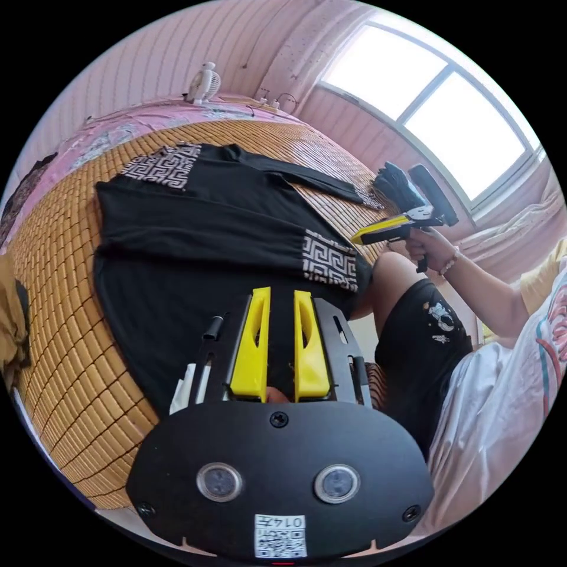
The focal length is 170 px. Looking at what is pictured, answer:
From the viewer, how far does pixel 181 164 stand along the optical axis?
0.283 metres

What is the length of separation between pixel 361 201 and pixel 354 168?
15.48 inches

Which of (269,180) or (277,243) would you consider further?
(269,180)

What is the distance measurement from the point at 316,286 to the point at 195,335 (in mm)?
206

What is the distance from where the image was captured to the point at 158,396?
0.477ft

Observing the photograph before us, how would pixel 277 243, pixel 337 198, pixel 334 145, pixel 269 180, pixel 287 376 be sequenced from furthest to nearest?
pixel 334 145 > pixel 337 198 > pixel 269 180 > pixel 277 243 > pixel 287 376

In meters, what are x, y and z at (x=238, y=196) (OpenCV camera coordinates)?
(-0.099, -0.189, 0.304)

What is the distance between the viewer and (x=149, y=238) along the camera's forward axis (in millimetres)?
203

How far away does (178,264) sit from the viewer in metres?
0.214

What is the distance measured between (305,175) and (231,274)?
407 millimetres

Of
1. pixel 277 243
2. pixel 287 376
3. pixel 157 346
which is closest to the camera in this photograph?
pixel 157 346

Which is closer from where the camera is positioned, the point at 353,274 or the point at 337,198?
the point at 353,274

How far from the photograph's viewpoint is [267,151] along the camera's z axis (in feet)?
1.482

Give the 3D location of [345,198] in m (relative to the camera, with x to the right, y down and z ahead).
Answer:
(0.190, -0.293, 0.474)

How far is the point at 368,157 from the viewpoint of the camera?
1.068 m

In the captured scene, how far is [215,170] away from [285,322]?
1.238 feet

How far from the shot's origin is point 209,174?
0.302 meters

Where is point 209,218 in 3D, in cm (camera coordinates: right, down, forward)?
(-13.4, -12.3, 25.7)

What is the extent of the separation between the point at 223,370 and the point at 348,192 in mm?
630

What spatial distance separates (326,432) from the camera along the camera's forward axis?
4.1 centimetres

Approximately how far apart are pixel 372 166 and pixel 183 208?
5.087 feet

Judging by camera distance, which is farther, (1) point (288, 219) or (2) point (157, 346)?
(1) point (288, 219)

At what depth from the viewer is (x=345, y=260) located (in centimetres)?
34.1
